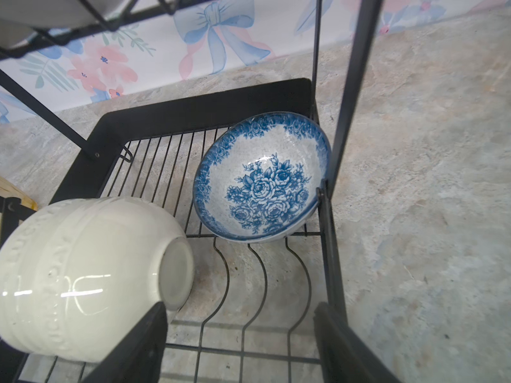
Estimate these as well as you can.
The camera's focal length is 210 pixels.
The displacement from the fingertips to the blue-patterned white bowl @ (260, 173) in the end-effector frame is 2.3 centimetres right, 0.3 centimetres up and 14.6 centimetres forward.
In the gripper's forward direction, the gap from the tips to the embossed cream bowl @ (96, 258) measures 3.6 centimetres.
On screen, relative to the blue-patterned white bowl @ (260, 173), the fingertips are lower.
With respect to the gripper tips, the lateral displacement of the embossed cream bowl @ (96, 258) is 8.3 centimetres left.
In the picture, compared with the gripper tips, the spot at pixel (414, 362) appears lower.
